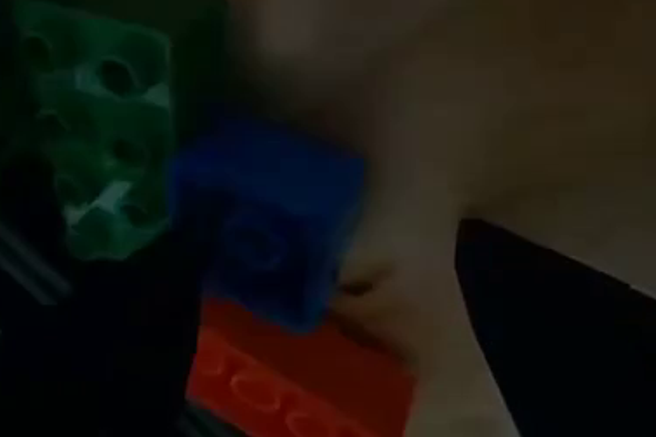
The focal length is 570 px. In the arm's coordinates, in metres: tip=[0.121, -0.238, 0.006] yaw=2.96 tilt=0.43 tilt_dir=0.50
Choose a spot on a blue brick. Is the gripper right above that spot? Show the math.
Blue brick: pixel (267, 223)
Going straight down, the gripper lands at: (335, 240)
Gap right in the image ≈ -0.011 m
Gap up in the image ≈ 0.008 m
Image right, in the arm's axes = (cos(yaw), sin(yaw)) = (cos(2.96), sin(2.96)) = (-0.984, 0.181)
Image up, in the arm's axes = (-sin(yaw), cos(yaw)) = (-0.181, -0.984)
Move = gap right × image right + gap up × image up = -0.011 × (-0.984, 0.181) + 0.008 × (-0.181, -0.984) = (0.009, -0.010) m
New position = tip + move = (0.121, -0.238) + (0.009, -0.010) = (0.130, -0.248) m
Distance to move = √(0.009² + (-0.010)²) = 0.013 m
Lined up (within 0.02 m)? 0.013 < 0.02, so yes
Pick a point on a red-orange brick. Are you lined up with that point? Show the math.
Red-orange brick: pixel (298, 380)
Going straight down, the gripper lands at: (335, 240)
Gap right in the image ≈ -0.005 m
Gap up in the image ≈ -0.040 m
Image right, in the arm's axes = (cos(yaw), sin(yaw)) = (cos(2.96), sin(2.96)) = (-0.984, 0.181)
Image up, in the arm's axes = (-sin(yaw), cos(yaw)) = (-0.181, -0.984)
Move = gap right × image right + gap up × image up = -0.005 × (-0.984, 0.181) + (-0.040) × (-0.181, -0.984) = (0.012, 0.038) m
New position = tip + move = (0.121, -0.238) + (0.012, 0.038) = (0.133, -0.200) m
Distance to move = √(0.012² + 0.038²) = 0.040 m
Lined up (within 0.02 m)? 0.040 ≥ 0.02, so no
